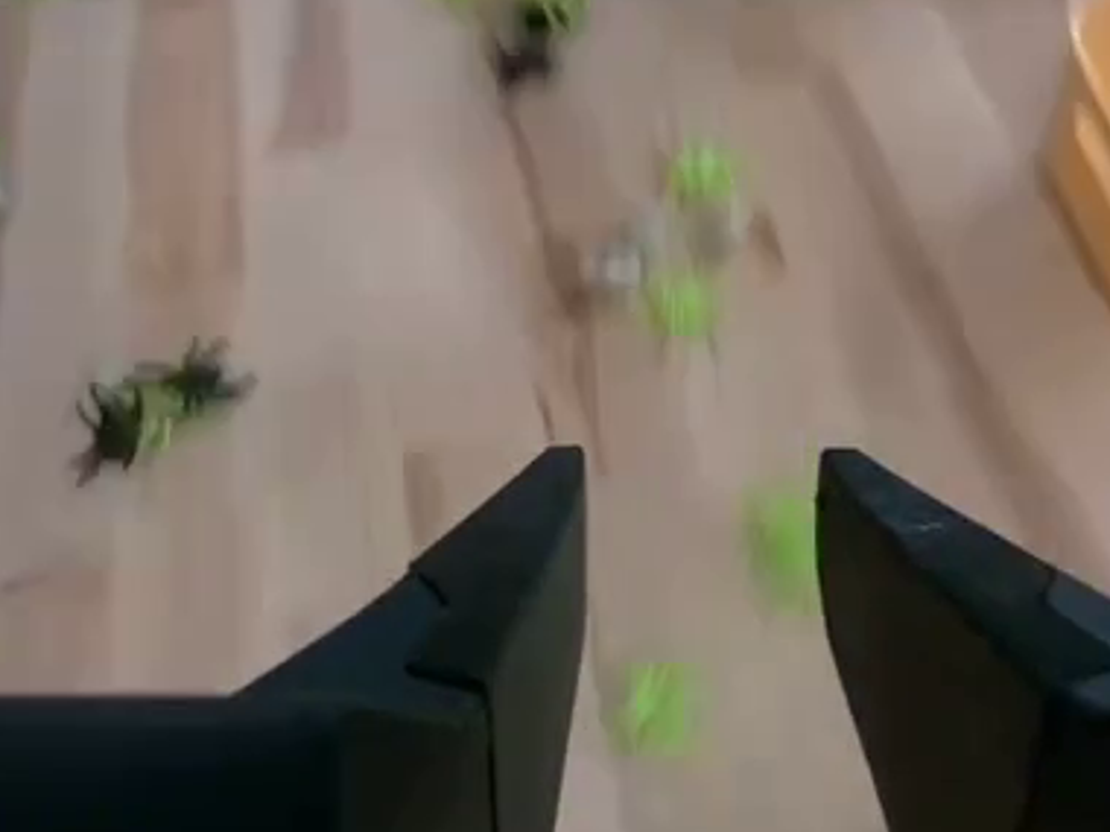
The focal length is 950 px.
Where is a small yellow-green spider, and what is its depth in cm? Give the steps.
Location: (658, 687)
Edge pixels: (657, 664), (657, 754)
Size in the image = 754 - 664 = 90 px
True size: about 2.1 cm
Distance = focal length * true size / size in the image = 950 * 2.1 / 90 = 22.2 cm
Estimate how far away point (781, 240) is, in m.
0.30
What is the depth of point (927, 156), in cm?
31.5
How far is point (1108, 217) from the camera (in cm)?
26.5
